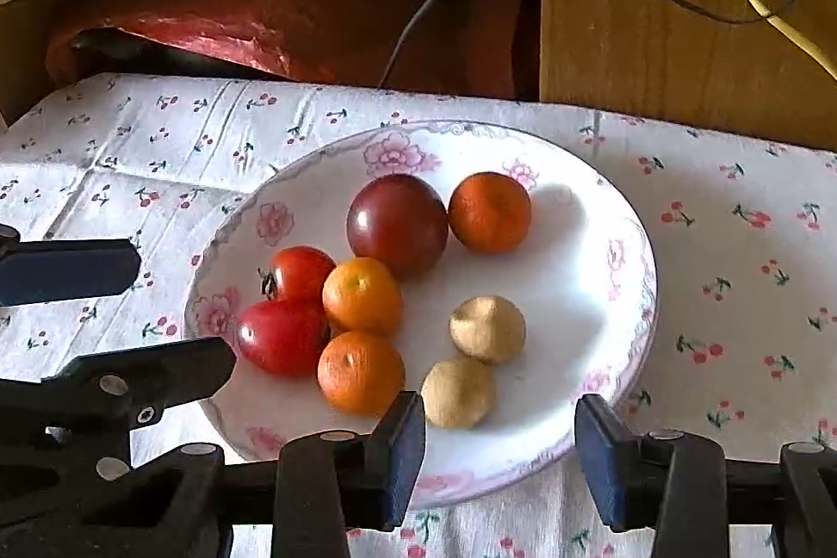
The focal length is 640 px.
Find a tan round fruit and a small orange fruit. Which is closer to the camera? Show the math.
Tan round fruit: pixel (485, 324), depth ~ 22.1 cm
Small orange fruit: pixel (490, 207), depth ~ 25.2 cm
Compare the depths: 22.1 < 25.2
Answer: tan round fruit
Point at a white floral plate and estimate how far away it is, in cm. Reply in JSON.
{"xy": [580, 282], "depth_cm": 25.3}
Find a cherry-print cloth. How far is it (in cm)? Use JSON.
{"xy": [786, 328], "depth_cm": 24.4}
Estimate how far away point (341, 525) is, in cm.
7.1
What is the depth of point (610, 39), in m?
0.300
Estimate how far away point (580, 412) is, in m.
0.129
